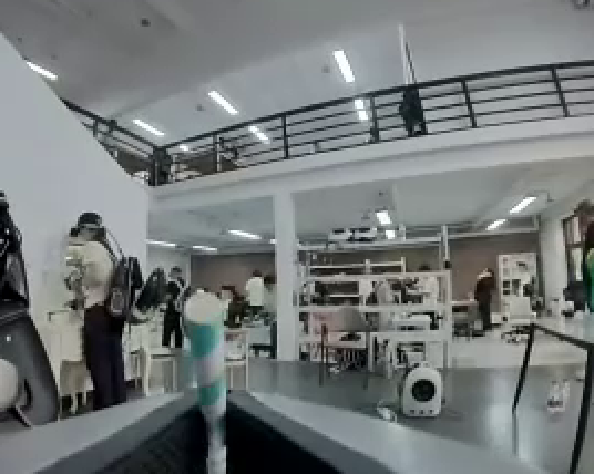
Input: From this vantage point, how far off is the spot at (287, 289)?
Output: 473.1 cm.
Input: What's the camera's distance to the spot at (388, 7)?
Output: 485.6 cm.
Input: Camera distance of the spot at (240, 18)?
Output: 559.7 cm.
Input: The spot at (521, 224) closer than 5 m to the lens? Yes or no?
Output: No.
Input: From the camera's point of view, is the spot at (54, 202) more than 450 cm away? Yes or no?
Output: No.
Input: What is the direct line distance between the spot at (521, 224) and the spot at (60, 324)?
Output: 897.4 cm.
